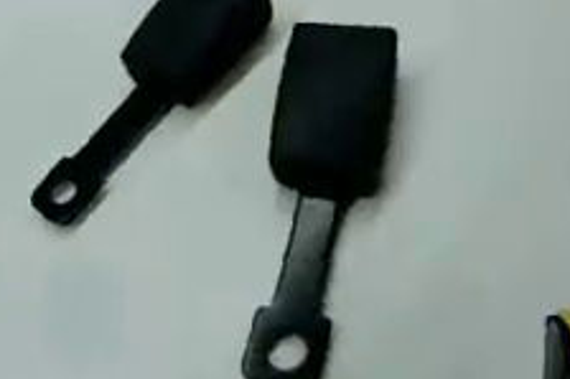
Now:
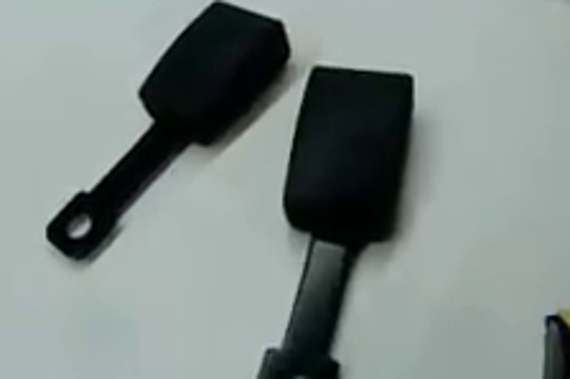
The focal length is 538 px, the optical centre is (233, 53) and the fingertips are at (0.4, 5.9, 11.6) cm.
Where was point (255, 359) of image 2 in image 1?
[246, 319]
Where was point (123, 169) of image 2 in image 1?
[107, 132]
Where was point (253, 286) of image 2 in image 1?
[239, 244]
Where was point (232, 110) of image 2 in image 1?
[216, 70]
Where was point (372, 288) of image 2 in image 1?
[362, 244]
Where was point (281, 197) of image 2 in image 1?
[266, 154]
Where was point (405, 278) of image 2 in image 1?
[395, 233]
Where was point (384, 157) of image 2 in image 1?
[369, 112]
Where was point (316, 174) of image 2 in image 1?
[301, 131]
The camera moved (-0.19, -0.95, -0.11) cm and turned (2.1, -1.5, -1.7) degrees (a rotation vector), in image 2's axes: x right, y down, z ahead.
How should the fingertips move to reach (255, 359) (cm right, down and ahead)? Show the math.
Match in image 1: (246, 319)
Lens distortion: too large to triangulate
Depth by eye ≈ 17.5 cm
Right of the camera ≈ 0.8 cm
Down from the camera ≈ 11.3 cm
From the fingertips = (right, down, depth) - fingertips = (0.8, 11.3, 17.5) - (0.4, 5.9, 11.6) = (0.4, 5.4, 5.9) cm
Would closing now pinch that exact spot? no
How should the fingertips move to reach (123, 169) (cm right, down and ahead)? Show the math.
Match in image 1: (107, 132)
Lens distortion: too large to triangulate
Depth by eye ≈ 24.3 cm
Right of the camera ≈ -5.1 cm
Down from the camera ≈ 5.4 cm
From the fingertips = (right, down, depth) - fingertips = (-5.1, 5.4, 24.3) - (0.4, 5.9, 11.6) = (-5.5, -0.5, 12.7) cm
Would closing now pinch that exact spot? no
